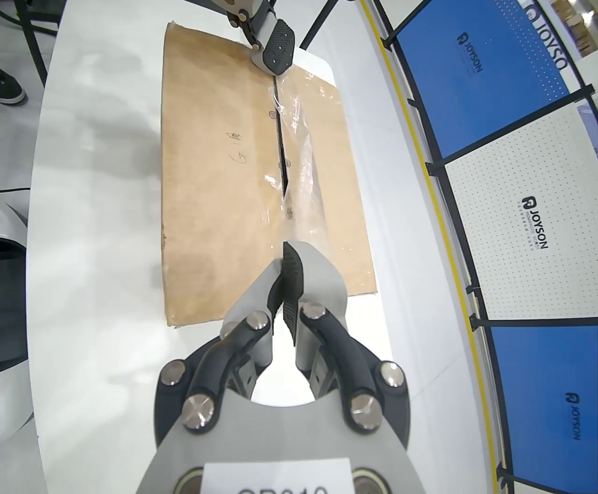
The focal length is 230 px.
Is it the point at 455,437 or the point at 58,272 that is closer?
the point at 58,272

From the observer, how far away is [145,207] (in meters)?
0.322

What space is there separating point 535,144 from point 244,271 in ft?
7.848

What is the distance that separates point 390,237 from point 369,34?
1.968 meters

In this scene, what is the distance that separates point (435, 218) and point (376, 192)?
774mm

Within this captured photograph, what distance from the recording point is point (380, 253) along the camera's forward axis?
1.496 meters

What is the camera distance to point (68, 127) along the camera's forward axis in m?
0.289

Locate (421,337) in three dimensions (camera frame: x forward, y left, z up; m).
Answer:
(1.543, -0.873, -0.613)

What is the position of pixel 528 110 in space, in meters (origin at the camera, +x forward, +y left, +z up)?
(1.454, -1.680, 0.989)

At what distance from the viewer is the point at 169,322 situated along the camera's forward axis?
16.8 cm

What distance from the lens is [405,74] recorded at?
2.016 m

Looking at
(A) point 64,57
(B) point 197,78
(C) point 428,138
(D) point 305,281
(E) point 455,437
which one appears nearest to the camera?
(D) point 305,281

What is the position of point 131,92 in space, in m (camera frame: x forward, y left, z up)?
(0.338, 0.257, 0.246)

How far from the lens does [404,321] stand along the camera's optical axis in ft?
4.860

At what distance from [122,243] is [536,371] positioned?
105.78 inches

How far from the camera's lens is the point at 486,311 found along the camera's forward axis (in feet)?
6.274

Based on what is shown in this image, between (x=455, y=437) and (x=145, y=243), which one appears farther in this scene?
(x=455, y=437)

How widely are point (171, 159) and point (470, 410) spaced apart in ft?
8.093

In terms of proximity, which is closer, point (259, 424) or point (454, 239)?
point (259, 424)

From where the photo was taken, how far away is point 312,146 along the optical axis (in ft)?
0.919

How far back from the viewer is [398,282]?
5.011 ft

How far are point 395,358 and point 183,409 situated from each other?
5.191 feet

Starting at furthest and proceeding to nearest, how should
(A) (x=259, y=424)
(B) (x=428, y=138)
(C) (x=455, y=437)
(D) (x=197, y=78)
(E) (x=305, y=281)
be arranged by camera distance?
(B) (x=428, y=138)
(C) (x=455, y=437)
(D) (x=197, y=78)
(E) (x=305, y=281)
(A) (x=259, y=424)
